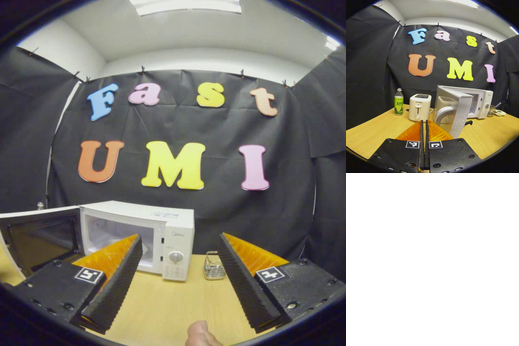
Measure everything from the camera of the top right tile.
### Determine whether the tabletop at 382,129 or the microwave oven at 480,100 is closer to the camera. Use a full sentence.
Comparing the tabletop at 382,129 and the microwave oven at 480,100, the smaller distance from the camera belongs to the tabletop.

### What depth would a depth sensor at the camera report for the point at 409,85 in inches? A rough figure will do. Use a full sentence.
From where the picture was taken, the point at 409,85 is about 30 inches away.

### Can you see whether the point at 396,123 or the point at 480,71 is farther from the camera? Use a full sentence.
Of the pair the point at 396,123 and the point at 480,71, the one farther out is the point at 480,71.

### Taking depth into account, what's the distance between the microwave oven at 480,100 and the point at 398,59 in inches? A rough figure will do. Use a full sentence.
Going straight from the microwave oven at 480,100 to the point at 398,59 covers 35 inches.

### Tell me if the point at 391,90 is beyond 10 inches from the camera. Write 1 for yes and 0 for no.
1

### Distance from the point at 396,123 to the point at 480,71 in inches? A rough figure will do. Use a full sentence.
Going straight from the point at 480,71 to the point at 396,123 covers 40 inches.

